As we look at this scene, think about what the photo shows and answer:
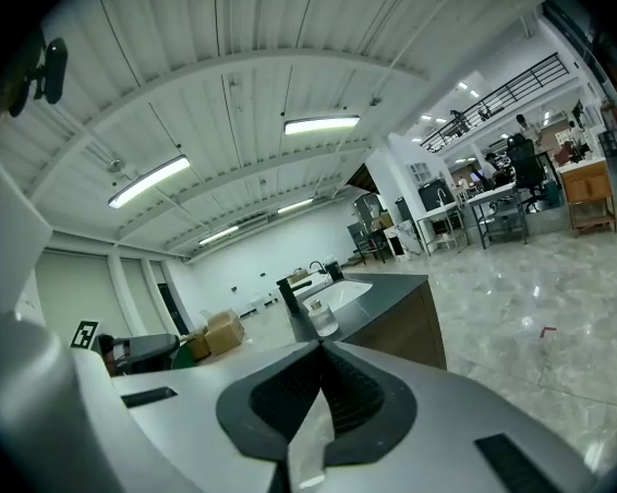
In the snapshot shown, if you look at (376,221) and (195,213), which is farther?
(376,221)

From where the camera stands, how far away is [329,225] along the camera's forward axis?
17.905 feet

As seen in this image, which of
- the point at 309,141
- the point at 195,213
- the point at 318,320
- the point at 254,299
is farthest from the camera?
the point at 254,299

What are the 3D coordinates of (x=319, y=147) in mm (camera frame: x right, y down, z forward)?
(211, -2049, 3172)

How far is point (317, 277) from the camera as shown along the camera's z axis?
9.692ft

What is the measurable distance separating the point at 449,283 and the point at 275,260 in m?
4.48

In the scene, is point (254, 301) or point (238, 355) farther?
point (254, 301)

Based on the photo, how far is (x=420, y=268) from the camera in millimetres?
2377

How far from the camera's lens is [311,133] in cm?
263.9

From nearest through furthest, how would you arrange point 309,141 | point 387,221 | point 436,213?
point 436,213 < point 309,141 < point 387,221

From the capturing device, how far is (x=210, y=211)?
3.68 metres

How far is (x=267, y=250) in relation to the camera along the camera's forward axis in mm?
5093

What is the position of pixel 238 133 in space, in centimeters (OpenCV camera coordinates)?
(-98.5, -157.1, 200.3)

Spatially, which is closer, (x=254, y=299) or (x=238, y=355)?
(x=238, y=355)

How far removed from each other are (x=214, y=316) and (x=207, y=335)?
52.6cm

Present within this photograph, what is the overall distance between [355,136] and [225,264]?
4.93 meters

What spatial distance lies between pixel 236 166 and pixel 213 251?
10.374ft

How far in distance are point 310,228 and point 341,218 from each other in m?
1.16

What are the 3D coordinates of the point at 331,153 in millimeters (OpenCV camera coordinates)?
(466, -1971, 3235)

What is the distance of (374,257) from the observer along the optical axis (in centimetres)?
488.9

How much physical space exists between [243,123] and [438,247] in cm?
402.5

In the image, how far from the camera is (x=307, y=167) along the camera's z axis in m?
3.78

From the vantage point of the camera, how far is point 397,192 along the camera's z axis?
12.125 feet
